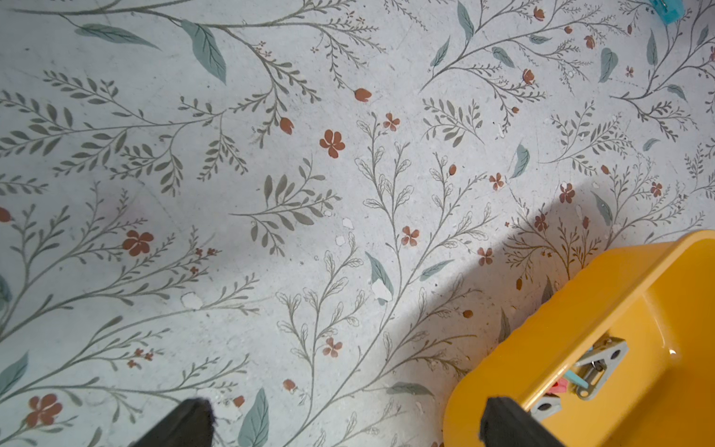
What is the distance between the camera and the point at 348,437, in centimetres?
20.2 cm
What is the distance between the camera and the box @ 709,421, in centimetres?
25.2 cm
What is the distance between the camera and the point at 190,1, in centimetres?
19.7 cm
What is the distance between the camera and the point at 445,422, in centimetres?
20.6 cm
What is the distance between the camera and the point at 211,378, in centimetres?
18.7 cm
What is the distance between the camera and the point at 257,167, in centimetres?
20.4 cm
